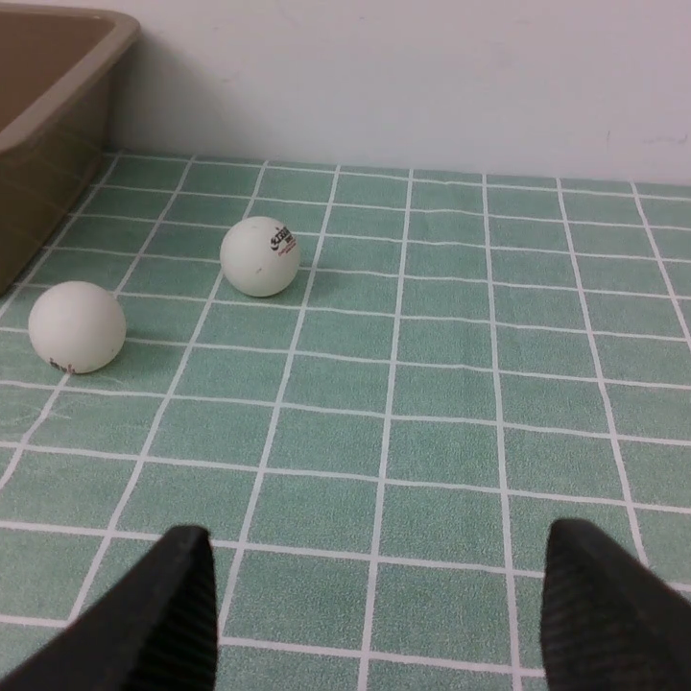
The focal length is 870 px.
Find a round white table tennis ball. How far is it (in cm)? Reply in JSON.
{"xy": [77, 320], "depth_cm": 36.3}
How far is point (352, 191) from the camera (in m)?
0.547
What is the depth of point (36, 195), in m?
0.441
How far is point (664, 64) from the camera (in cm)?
52.7
